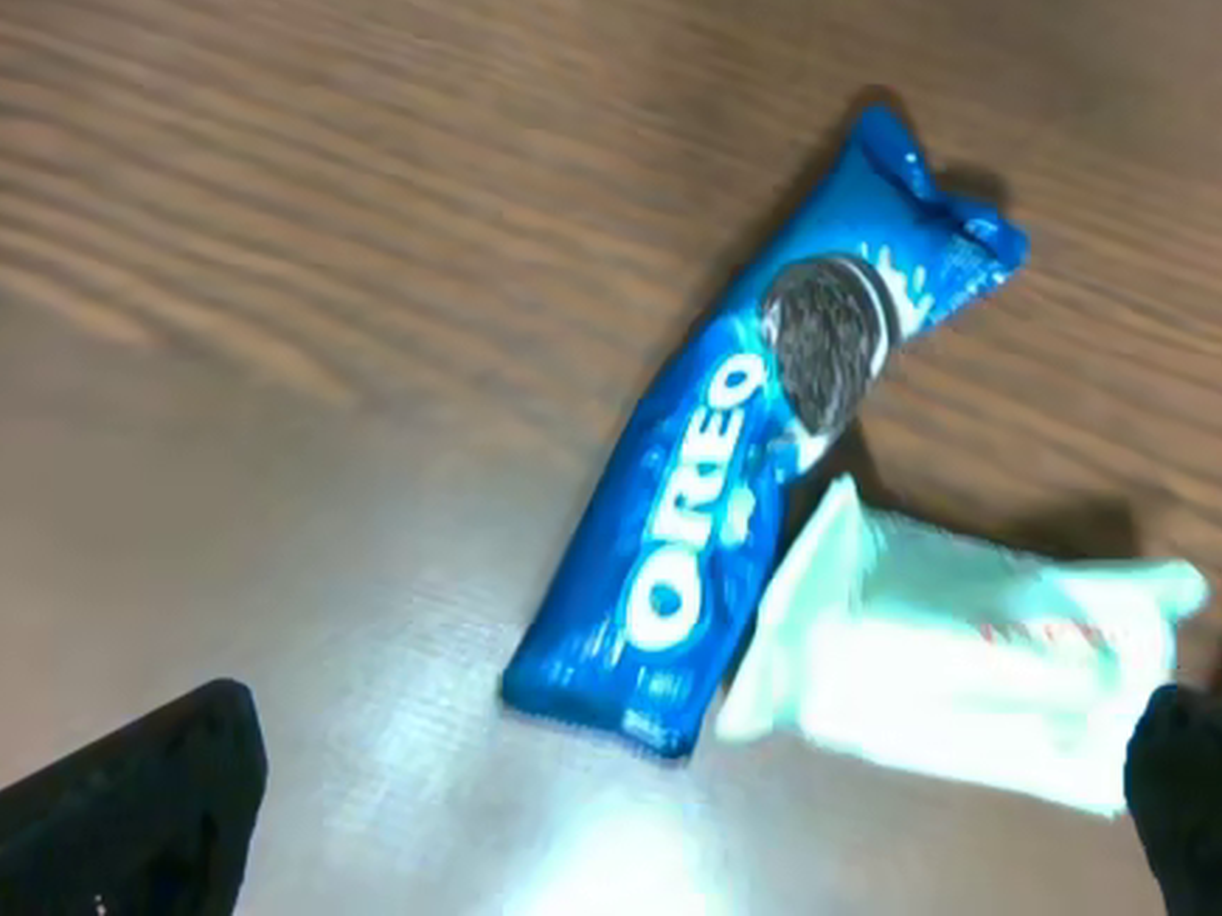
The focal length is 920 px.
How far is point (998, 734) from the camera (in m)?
0.251
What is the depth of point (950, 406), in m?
0.276
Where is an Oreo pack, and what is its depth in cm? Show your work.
Location: (740, 453)
Edge pixels: (566, 723), (932, 180)
Size in pixels = √((932 − 566)² + (723 − 180)²) = 655 px
Physical size ≈ 18.7 cm
Distance = focal length × physical size ÷ size in pixels = 920 × 18.7 ÷ 655 = 26.3 cm
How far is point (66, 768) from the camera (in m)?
0.074
